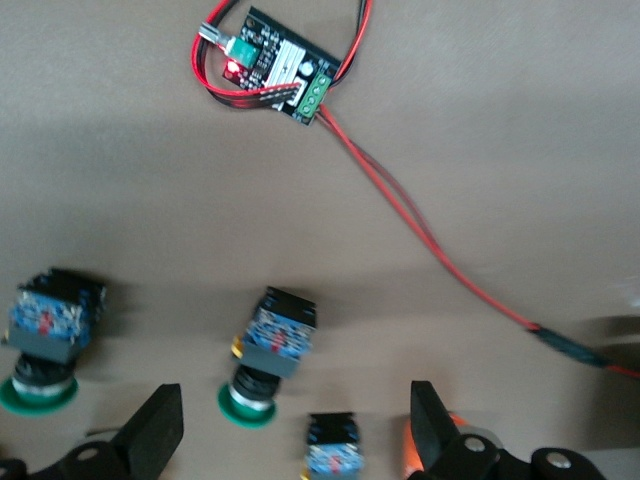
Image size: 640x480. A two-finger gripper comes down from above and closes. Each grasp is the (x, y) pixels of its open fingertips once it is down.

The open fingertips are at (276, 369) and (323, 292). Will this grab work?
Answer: Yes

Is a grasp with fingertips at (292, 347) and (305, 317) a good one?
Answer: No

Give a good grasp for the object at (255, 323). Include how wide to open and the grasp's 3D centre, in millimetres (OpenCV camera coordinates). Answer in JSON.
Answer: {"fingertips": [[235, 304], [319, 343]], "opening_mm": 57, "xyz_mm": [-27, 49, 236]}

